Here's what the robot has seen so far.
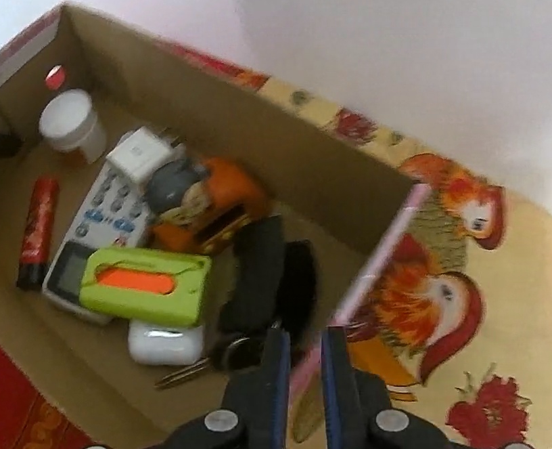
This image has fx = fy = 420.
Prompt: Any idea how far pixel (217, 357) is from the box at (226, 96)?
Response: 5.7 inches

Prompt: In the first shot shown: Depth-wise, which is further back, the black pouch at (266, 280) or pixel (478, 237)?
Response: pixel (478, 237)

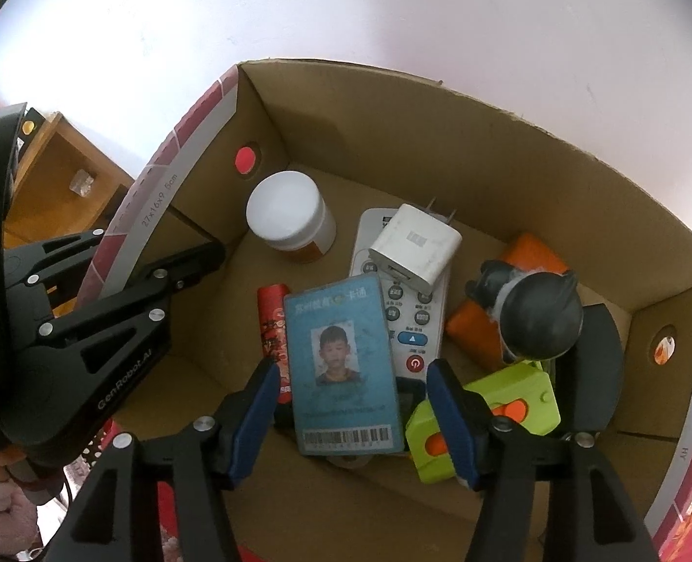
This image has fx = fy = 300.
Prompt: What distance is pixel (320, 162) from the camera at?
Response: 8.2 inches

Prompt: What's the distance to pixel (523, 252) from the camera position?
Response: 6.0 inches

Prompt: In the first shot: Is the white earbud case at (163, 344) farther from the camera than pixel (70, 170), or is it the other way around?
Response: pixel (70, 170)

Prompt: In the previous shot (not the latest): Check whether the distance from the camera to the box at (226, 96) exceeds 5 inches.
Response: yes

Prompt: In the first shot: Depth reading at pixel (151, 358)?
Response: 8.7 inches

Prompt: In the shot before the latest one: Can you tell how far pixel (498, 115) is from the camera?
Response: 10.7 inches

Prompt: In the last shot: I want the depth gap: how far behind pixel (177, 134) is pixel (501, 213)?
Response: 1.3 inches

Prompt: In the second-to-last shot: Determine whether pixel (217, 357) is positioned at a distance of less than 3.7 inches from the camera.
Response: no

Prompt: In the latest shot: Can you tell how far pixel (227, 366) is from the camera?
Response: 7.6 inches

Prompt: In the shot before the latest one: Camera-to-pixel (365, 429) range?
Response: 3.1 inches

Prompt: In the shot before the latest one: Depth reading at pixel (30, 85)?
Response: 10.2 inches

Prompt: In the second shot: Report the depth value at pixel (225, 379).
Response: 7.6 inches

